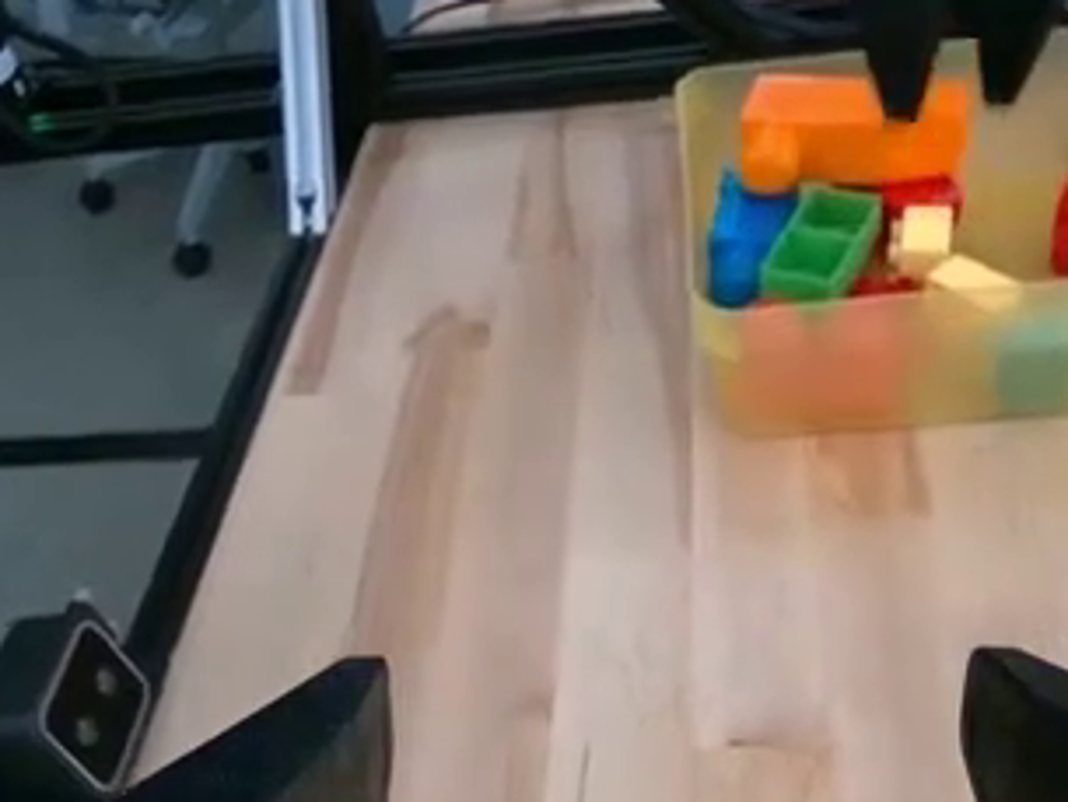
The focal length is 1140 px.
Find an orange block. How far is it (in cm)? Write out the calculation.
Pixel: (824, 138)
Edges: (744, 133), (968, 133)
Size in the image = 968 - 744 = 224 px
Actual size ≈ 9.5 cm
Distance from the camera = focal length × actual size / size in the image = 1140 × 9.5 / 224 = 48.3 cm
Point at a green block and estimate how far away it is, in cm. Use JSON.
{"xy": [824, 246], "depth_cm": 46.5}
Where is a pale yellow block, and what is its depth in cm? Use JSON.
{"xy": [926, 225], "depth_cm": 47.2}
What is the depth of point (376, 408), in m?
0.489
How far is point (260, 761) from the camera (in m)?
0.081
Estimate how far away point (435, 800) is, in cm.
35.7
